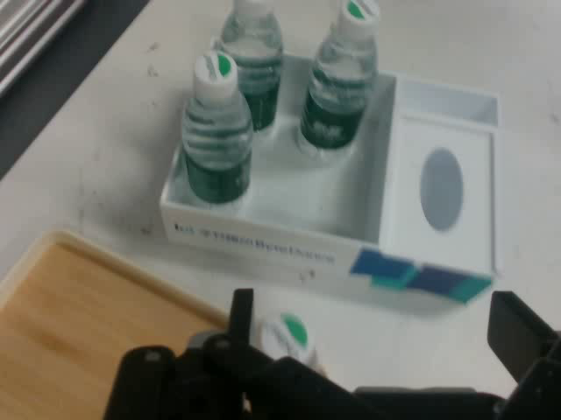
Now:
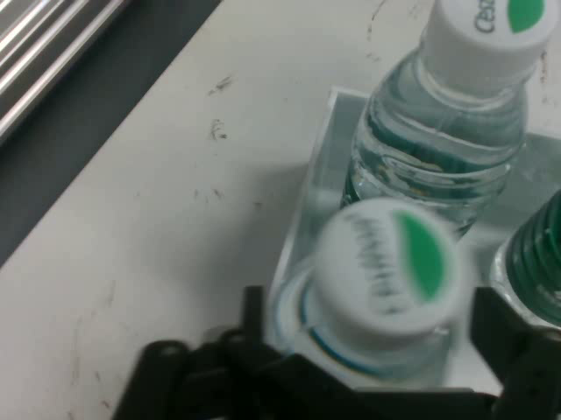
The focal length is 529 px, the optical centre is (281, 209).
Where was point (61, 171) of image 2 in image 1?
[39, 120]
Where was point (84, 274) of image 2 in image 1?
[81, 145]
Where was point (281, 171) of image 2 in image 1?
[190, 92]
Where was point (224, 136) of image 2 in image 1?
[156, 74]
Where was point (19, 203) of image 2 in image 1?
[12, 139]
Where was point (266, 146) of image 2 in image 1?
[180, 80]
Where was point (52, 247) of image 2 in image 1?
[60, 133]
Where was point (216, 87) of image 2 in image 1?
[150, 48]
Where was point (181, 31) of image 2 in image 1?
[118, 28]
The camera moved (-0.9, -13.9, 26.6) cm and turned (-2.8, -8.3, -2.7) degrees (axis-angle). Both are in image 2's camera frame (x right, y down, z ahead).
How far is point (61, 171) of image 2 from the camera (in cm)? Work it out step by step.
In image 1: (39, 120)
Lens distortion: small
Corrected for the turn = (39, 120) rotated by (2.8, 8.3, 2.7) degrees = (129, 89)
Disparity in y = 89 - 171 = -82 px
Pixels from centre = 89 - 209 = -120 px
Depth = (focal length * move down - pixels from centre * move ahead) / disparity = (529 * (-13.9) - (-120) * 26.6) / (-82) = (-7353.1 - (-3192)) / (-82) = -4161.1 / (-82) = 50.7 cm
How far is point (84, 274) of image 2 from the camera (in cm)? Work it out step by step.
In image 1: (81, 145)
Lens distortion: small
Corrected for the turn = (81, 145) rotated by (2.8, 8.3, 2.7) degrees = (167, 115)
Disparity in y = 115 - 274 = -159 px
Pixels from centre = 115 - 209 = -94 px
Depth = (focal length * move down - pixels from centre * move ahead) / disparity = (529 * (-13.9) - (-94) * 26.6) / (-159) = (-7353.1 - (-2500.4)) / (-159) = -4852.7 / (-159) = 30.5 cm
